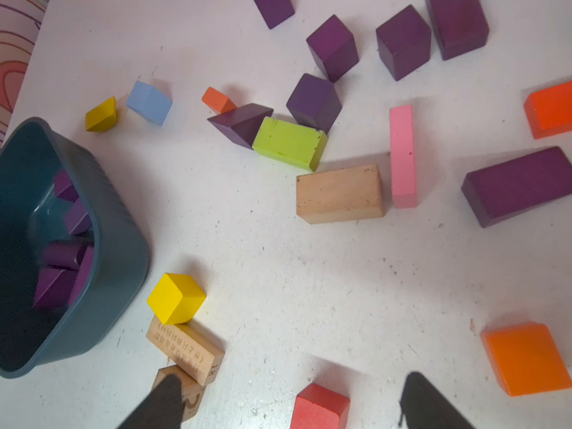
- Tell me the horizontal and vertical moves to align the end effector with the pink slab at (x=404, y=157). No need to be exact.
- 0.07 metres to the right and 0.04 metres up.
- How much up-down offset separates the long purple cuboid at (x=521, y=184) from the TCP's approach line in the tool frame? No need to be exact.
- 0.03 metres up.
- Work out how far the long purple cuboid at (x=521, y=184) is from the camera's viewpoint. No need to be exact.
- Around 0.18 metres.
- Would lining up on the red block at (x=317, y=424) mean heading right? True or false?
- True.
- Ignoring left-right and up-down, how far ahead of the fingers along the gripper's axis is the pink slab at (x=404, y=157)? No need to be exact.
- Around 0.13 metres.
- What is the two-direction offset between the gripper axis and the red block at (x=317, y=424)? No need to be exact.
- 0.02 metres to the right and 0.10 metres down.
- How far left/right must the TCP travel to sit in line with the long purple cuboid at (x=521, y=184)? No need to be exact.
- 0.14 metres to the right.
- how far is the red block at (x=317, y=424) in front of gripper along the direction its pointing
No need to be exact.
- Around 0.05 metres.
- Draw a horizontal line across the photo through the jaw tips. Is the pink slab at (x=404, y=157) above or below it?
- Above.
